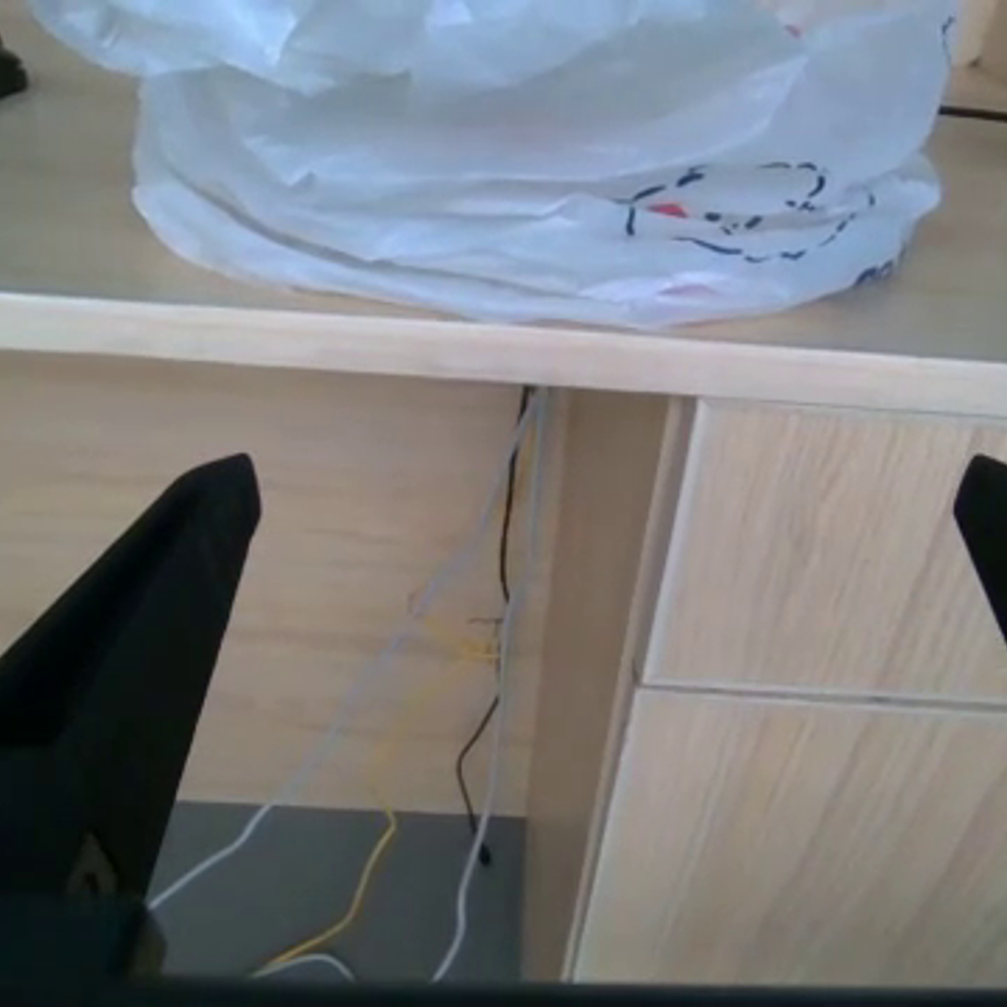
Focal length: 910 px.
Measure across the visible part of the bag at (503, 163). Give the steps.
Real size ≈ 26.1 cm
Opposite edges: (135, 163), (930, 163)
Apparent size = 930 − 135 = 795 px
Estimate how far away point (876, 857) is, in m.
0.435
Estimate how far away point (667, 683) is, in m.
0.368
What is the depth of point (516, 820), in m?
1.135
